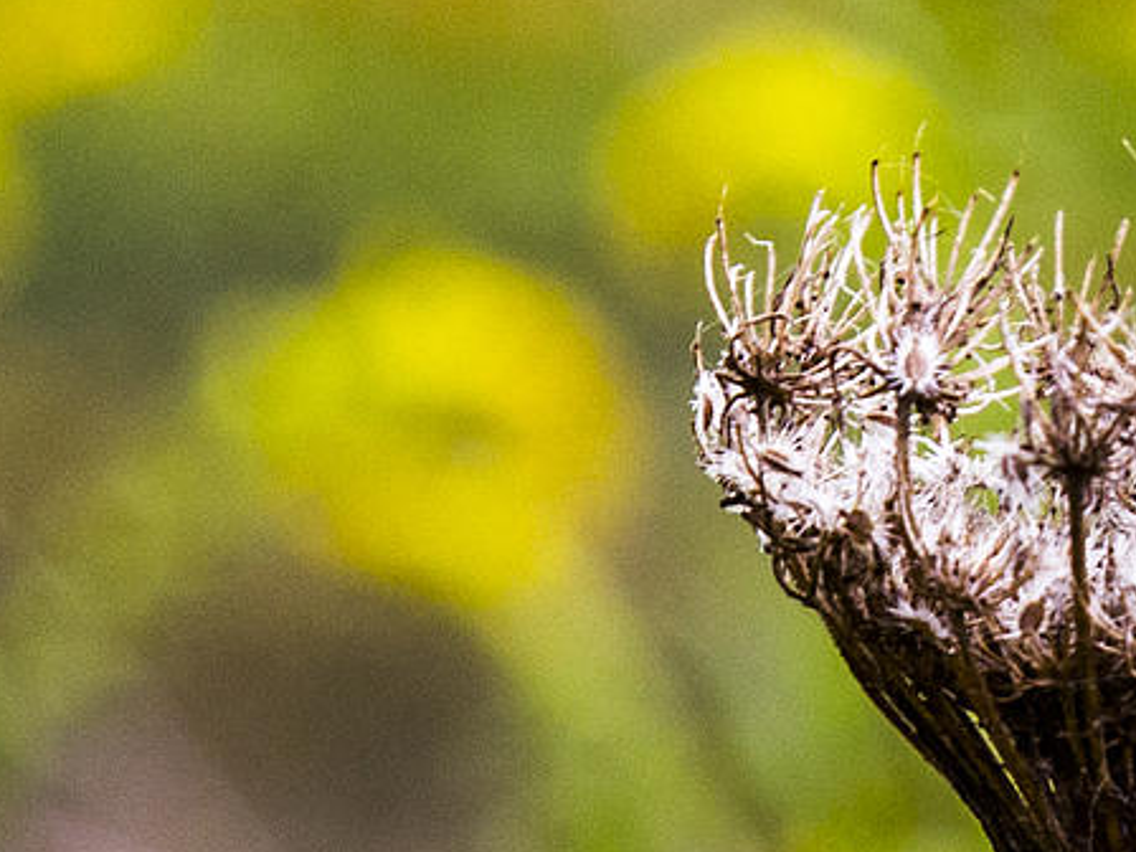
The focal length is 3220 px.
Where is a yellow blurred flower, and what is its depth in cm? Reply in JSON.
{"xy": [439, 422], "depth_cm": 29.5}
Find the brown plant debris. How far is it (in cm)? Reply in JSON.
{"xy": [1114, 521], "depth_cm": 13.7}
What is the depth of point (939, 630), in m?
0.131
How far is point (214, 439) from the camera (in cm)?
29.5
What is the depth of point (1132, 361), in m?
0.132
